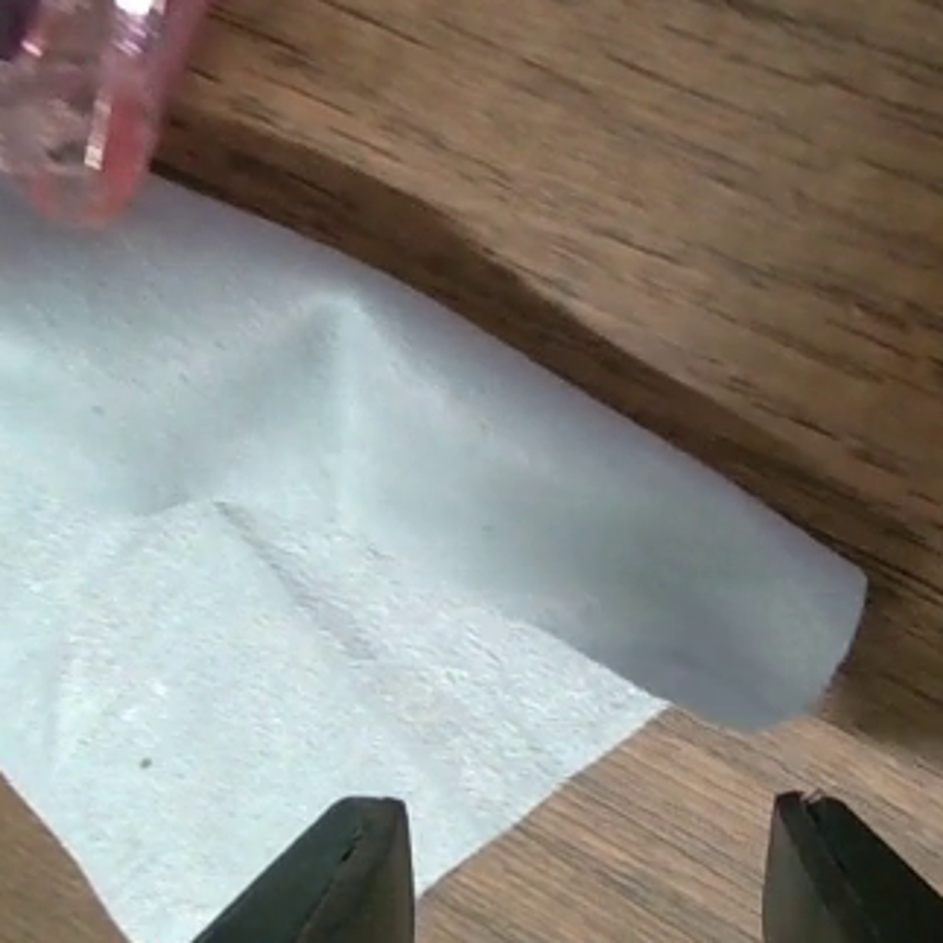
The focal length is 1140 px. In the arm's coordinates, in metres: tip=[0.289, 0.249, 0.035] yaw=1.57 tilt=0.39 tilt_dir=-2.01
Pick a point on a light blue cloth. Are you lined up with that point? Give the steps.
Light blue cloth: at (188, 512)
Spot straight below the gripper: (667, 732)
Gap right in the picture ≈ -0.056 m
Gap up in the picture ≈ 0.017 m
Picture right, in the arm's axes = (cos(yaw), sin(yaw)) = (cos(1.57), sin(1.57)) = (0.001, 1.000)
Picture up, in the arm's axes = (-sin(yaw), cos(yaw)) = (-1.000, 0.001)
Move = gap right * picture right + gap up * picture up = -0.056 * (0.001, 1.000) + 0.017 * (-1.000, 0.001) = (-0.017, -0.056) m
Target = tip + move = (0.289, 0.249) + (-0.017, -0.056) = (0.272, 0.193) m
Length of the move = sqrt((-0.017)^2 + (-0.056)^2) = 0.059 m
Lined up (within 0.02 m)? 0.059 >= 0.02, so no
